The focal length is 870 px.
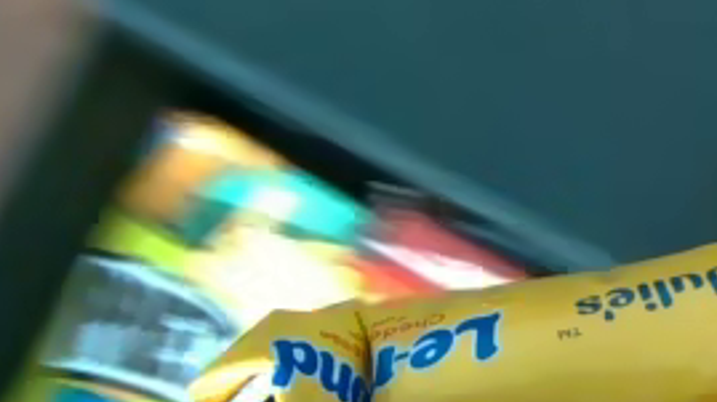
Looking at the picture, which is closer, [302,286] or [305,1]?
[305,1]

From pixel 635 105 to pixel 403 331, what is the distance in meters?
0.13

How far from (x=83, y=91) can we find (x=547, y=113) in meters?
0.13

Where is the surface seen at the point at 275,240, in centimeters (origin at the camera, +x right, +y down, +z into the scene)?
(-2.3, 1.1, 26.5)

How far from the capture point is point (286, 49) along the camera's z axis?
0.22m

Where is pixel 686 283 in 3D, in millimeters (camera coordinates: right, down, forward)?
(32, 8, 82)

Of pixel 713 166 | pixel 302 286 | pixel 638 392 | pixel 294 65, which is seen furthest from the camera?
pixel 302 286

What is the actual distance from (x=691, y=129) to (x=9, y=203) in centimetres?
18.1

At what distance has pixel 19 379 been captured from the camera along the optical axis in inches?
11.26

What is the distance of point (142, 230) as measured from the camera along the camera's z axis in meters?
0.28

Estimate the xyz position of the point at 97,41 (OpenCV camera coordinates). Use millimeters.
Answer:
(-69, -44, 246)

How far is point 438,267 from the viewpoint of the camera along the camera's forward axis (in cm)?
22.8

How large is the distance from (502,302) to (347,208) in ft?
0.56

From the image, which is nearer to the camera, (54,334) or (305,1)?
(305,1)

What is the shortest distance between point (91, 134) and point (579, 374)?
0.21m

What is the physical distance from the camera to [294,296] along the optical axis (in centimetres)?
26.0

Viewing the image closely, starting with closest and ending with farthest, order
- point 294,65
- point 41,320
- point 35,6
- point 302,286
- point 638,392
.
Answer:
point 638,392 < point 294,65 < point 302,286 < point 41,320 < point 35,6

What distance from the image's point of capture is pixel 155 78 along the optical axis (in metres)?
0.27

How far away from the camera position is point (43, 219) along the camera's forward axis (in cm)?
26.4

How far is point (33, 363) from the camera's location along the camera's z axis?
28.5 cm

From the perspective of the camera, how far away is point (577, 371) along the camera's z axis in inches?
3.17

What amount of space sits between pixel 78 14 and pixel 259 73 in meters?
0.15
